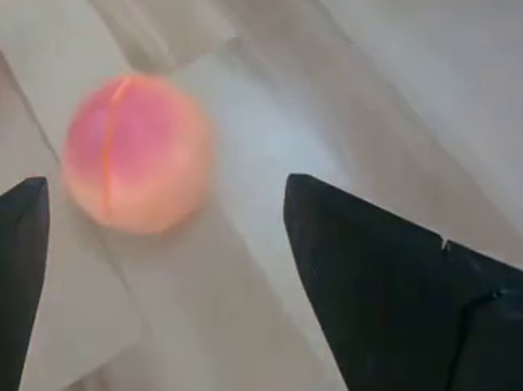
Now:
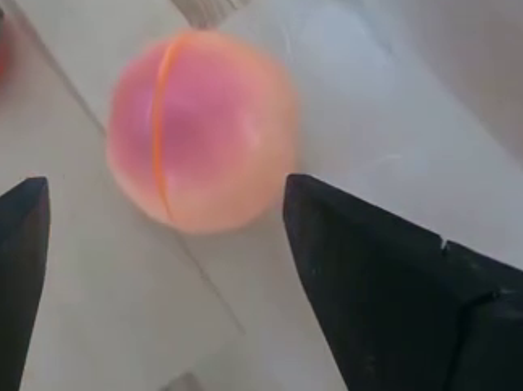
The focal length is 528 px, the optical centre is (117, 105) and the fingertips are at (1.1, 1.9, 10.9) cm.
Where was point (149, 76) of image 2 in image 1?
[107, 98]
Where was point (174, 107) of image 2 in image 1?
[124, 124]
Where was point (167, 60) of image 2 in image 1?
[122, 90]
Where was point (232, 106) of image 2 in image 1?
[169, 130]
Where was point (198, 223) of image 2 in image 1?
[130, 226]
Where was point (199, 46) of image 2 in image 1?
[147, 85]
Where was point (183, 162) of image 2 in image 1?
[126, 168]
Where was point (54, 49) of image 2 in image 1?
[21, 81]
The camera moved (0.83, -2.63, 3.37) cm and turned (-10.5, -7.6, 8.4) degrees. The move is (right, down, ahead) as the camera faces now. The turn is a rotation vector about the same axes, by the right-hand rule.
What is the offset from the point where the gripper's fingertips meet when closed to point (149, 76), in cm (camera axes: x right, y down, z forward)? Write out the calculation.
Match in image 1: (107, 98)
Lens distortion: small
Without the rotation = (107, 98) rotated by (10.5, 7.6, -8.4) degrees = (170, -4)
Parallax in y = -4 - 76 = -80 px
Pixels from centre = -4 - 105 = -109 px
Depth = (focal length · move down - pixels from centre · move ahead) / parallax = (528 · (-2.63) - (-109) · 3.37) / (-80) = (-1388.64 - (-367.33)) / (-80) = -1021.31 / (-80) = 12.8 cm
Right of the camera = (x - centre x) · depth / focal length = (149 - 117) · 12.8 / 528 = 0.8 cm
Down from the camera = (y - centre y) · depth / focal length = (76 - 105) · 12.8 / 528 = -0.7 cm
Offset = (right, down, depth) - fingertips = (0.8, -0.7, 12.8) - (1.1, 1.9, 10.9) = (-0.3, -2.6, 1.9) cm
Between the fingers? no
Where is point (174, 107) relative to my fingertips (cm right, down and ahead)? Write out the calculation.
Match in image 1: (124, 124)
Lens distortion: small
Without the rotation = (124, 124) rotated by (10.5, 7.6, -8.4) degrees = (191, 20)
Parallax in y = 20 - 107 = -87 px
Pixels from centre = 20 - 105 = -85 px
Depth = (focal length · move down - pixels from centre · move ahead) / parallax = (528 · (-2.63) - (-85) · 3.37) / (-87) = (-1388.64 - (-286.45)) / (-87) = -1102.19 / (-87) = 12.7 cm
Right of the camera = (x - centre x) · depth / focal length = (174 - 117) · 12.7 / 528 = 1.4 cm
Down from the camera = (y - centre y) · depth / focal length = (107 - 105) · 12.7 / 528 = 0.0 cm
Offset = (right, down, depth) - fingertips = (1.4, 0.0, 12.7) - (1.1, 1.9, 10.9) = (0.3, -1.9, 1.8) cm
Between the fingers? no
